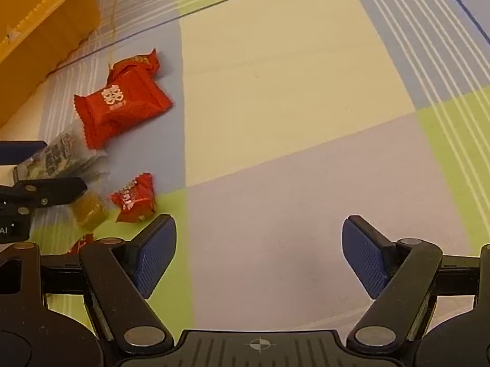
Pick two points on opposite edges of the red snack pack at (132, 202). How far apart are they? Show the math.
Actual span ≈ 2.4 cm
Edge pixels: (130, 182), (135, 222)
Apparent span = sqrt((135 - 130)^2 + (222 - 182)^2) = 40 px
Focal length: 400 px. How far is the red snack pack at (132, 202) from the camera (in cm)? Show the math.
Distance from the camera = focal length * actual span / apparent span = 400 * 2.4 / 40 = 24.0 cm
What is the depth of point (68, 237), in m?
0.242
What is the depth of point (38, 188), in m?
0.218
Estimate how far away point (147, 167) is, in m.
0.257
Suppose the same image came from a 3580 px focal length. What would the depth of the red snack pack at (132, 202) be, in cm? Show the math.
Distance from the camera = focal length * actual span / apparent span = 3580 * 2.4 / 40 = 214.8 cm
